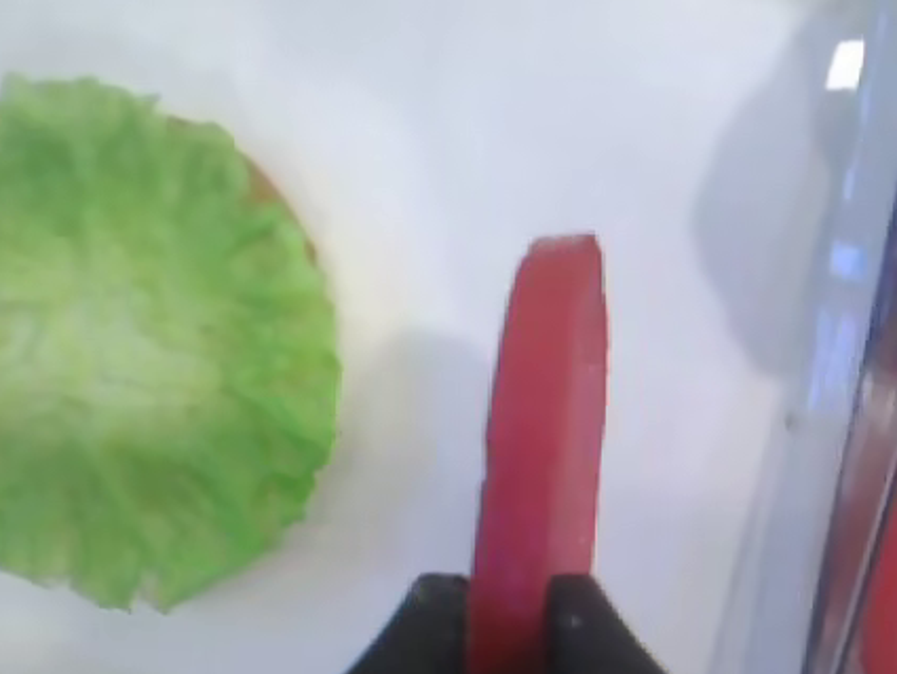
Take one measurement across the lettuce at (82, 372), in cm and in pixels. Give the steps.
Physical span ≈ 11.4 cm
Edges: (12, 570), (173, 121)
Span in the image = √((173 - 12)² + (570 - 121)²) = 477 px
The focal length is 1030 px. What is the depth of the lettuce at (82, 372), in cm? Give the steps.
Depth = focal length · physical span / span in the image = 1030 · 11.4 / 477 = 24.6 cm
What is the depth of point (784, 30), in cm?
22.1
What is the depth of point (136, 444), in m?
0.24
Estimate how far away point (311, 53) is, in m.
0.24
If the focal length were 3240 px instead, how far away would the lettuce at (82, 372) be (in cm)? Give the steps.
Depth = focal length · physical span / span in the image = 3240 · 11.4 / 477 = 77.4 cm
